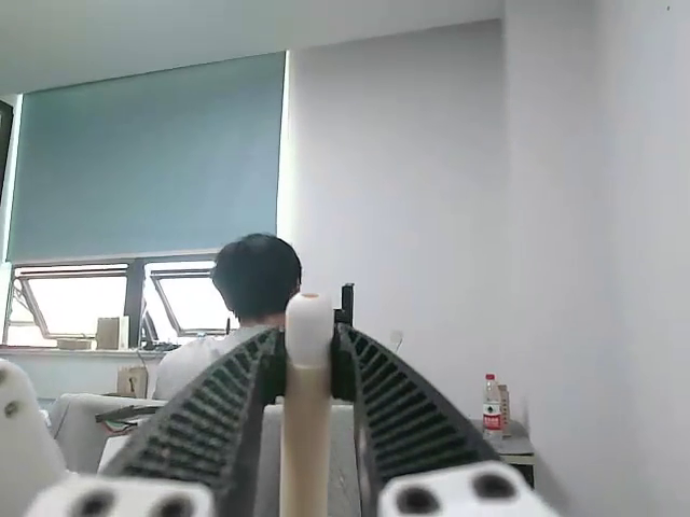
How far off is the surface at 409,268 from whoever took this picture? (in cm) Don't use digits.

One hundred ninety-eight centimetres.

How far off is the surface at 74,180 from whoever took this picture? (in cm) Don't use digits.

Two hundred seventy-three centimetres.

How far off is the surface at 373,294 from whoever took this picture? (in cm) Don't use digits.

Two hundred one centimetres.

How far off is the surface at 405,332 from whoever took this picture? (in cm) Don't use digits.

One hundred ninety-three centimetres.

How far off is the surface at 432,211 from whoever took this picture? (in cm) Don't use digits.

Two hundred centimetres.

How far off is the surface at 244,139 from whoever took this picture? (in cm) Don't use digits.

Two hundred forty-one centimetres.

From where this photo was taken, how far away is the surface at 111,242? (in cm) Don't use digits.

Two hundred fifty-five centimetres.

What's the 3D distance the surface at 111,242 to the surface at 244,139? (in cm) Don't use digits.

Eighty-nine centimetres.

